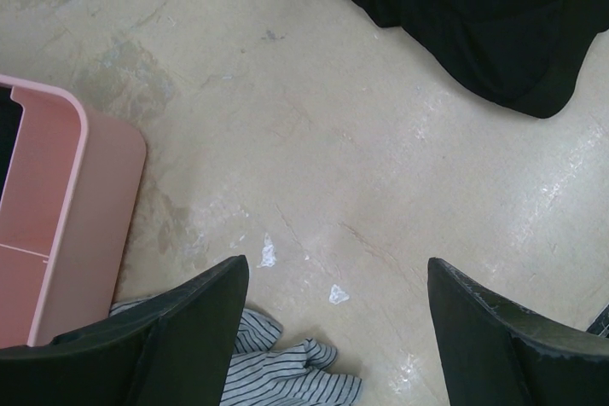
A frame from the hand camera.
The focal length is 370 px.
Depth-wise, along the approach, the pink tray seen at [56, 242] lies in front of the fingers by 6.3 cm.
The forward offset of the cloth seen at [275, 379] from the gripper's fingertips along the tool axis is 1.0 cm.
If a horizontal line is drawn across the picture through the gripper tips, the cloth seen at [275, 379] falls below it.
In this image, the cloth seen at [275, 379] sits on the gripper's left.
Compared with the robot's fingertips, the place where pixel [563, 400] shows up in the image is lower.
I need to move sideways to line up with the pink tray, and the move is 19.3 cm to the left.
